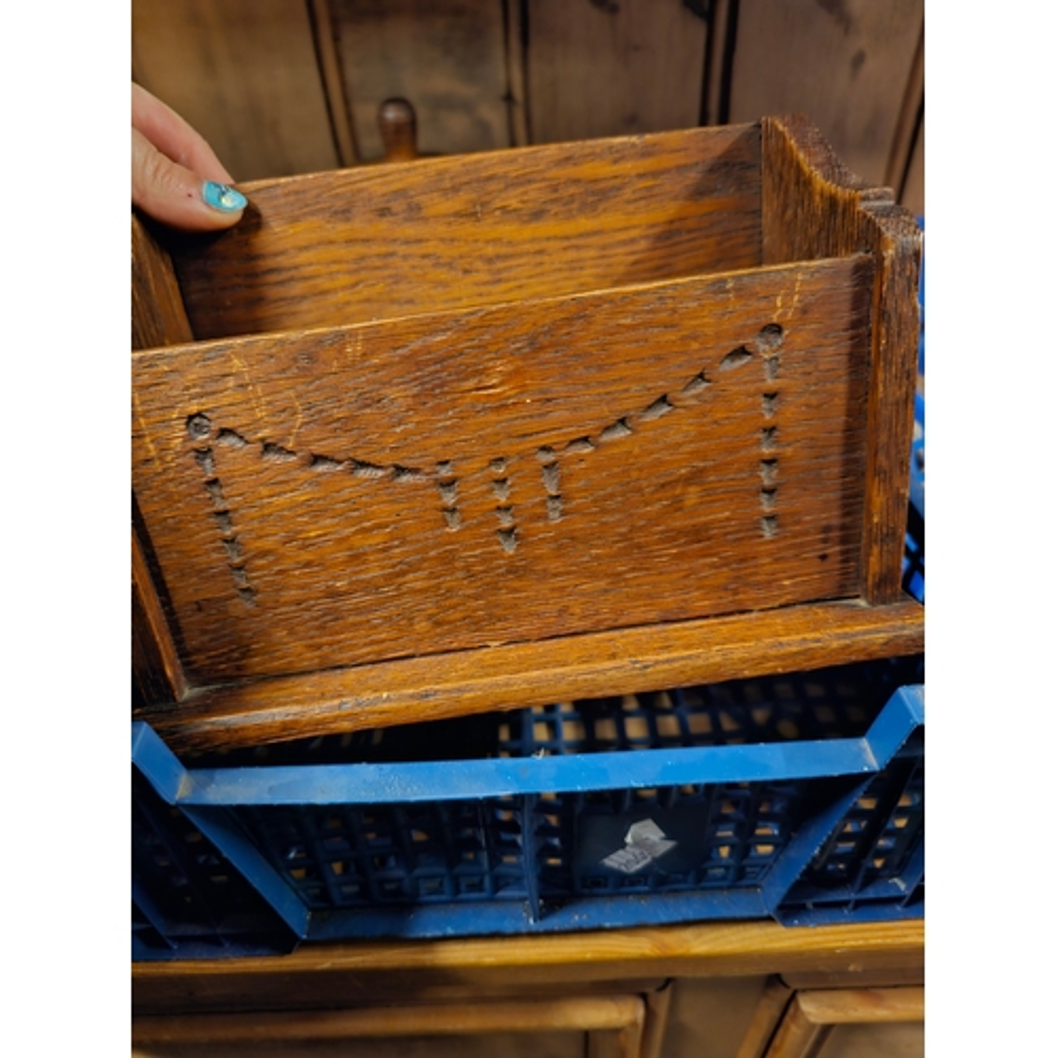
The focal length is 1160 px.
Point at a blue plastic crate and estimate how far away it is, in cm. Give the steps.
Position in the image: (546, 817)
Edge pixels: (134, 862), (915, 779)
Size in pixels = sqrt((915 - 134)**2 + (862 - 779)**2) = 785 px
Actual size ~ 26.6 cm
Distance = focal length * actual size / size in pixels = 1160 * 26.6 / 785 = 39.3 cm
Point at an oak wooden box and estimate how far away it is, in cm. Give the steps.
Position in the image: (521, 434)
Edge pixels: (134, 517), (915, 345)
Size in pixels = sqrt((915 - 134)**2 + (517 - 345)**2) = 800 px
Actual size ~ 24.3 cm
Distance = focal length * actual size / size in pixels = 1160 * 24.3 / 800 = 35.2 cm
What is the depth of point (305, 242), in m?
0.406
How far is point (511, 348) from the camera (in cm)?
32.3
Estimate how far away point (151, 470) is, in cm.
32.8
